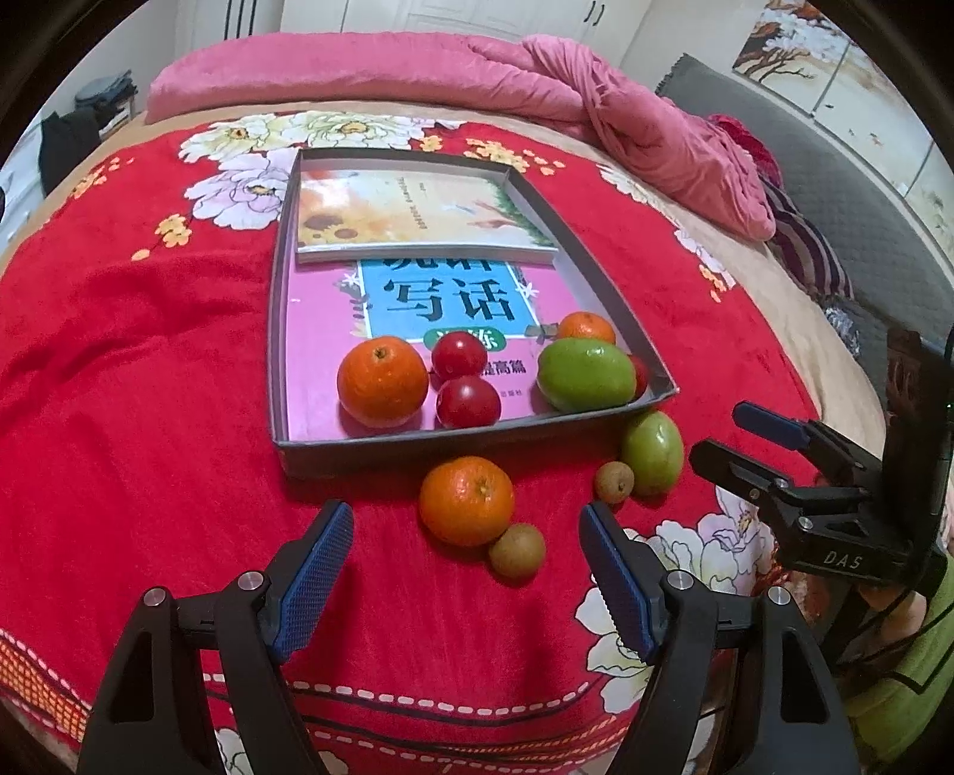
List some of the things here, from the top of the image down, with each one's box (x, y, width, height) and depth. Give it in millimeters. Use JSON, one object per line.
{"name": "gray shallow box", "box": [268, 148, 409, 330], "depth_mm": 266}
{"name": "orange fruit", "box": [557, 311, 60, 34], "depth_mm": 213}
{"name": "red round fruit", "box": [432, 331, 56, 50], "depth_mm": 179}
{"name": "orange fruit", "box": [337, 336, 92, 93], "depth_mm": 144}
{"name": "green oval fruit", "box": [537, 338, 100, 74], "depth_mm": 178}
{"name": "red round fruit", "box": [436, 376, 66, 53], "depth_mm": 164}
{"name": "green oval fruit", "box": [621, 411, 63, 86], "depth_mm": 186}
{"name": "orange fruit", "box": [419, 456, 96, 91], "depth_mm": 143}
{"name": "brown round fruit", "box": [594, 461, 40, 44], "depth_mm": 184}
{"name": "brown round fruit", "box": [489, 523, 57, 57], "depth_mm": 152}

